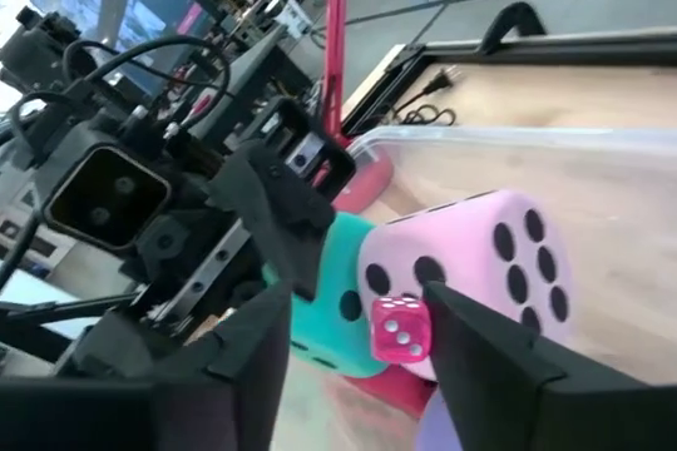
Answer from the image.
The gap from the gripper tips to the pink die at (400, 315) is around 1.3 centimetres.
